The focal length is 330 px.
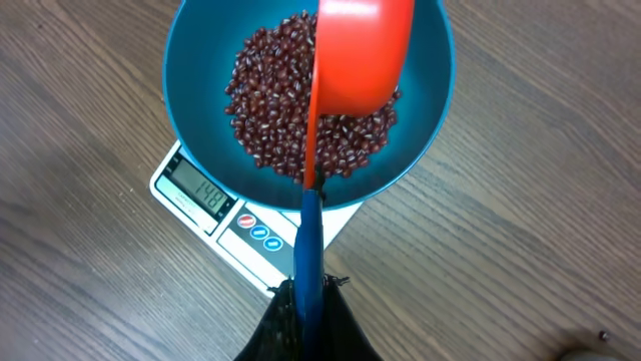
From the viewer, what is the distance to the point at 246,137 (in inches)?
8.84

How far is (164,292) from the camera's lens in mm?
285

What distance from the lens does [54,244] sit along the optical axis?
0.297 m

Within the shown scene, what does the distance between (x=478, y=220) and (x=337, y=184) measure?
0.127 m

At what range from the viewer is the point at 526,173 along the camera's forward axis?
0.867 ft

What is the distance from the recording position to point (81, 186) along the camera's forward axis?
29.8 cm

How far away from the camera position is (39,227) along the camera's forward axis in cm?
29.9

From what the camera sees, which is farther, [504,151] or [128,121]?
[128,121]

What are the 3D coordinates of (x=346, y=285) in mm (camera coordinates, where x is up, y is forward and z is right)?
(-89, 272, 24)

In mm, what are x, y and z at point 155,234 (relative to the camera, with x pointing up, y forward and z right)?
(-49, 289, -145)

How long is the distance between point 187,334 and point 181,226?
94 millimetres

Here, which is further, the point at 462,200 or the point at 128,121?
the point at 128,121

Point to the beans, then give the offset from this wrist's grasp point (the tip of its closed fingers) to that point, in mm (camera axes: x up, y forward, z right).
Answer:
[270,110], offset (82, 133, -33)

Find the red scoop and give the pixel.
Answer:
[362, 50]

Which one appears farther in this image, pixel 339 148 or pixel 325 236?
pixel 325 236

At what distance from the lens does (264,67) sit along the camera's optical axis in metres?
0.233

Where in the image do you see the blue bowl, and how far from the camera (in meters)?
(195,90), 0.210 meters

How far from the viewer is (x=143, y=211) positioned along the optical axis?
0.957 feet

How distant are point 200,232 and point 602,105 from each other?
34.6cm

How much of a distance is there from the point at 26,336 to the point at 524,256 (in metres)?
0.441
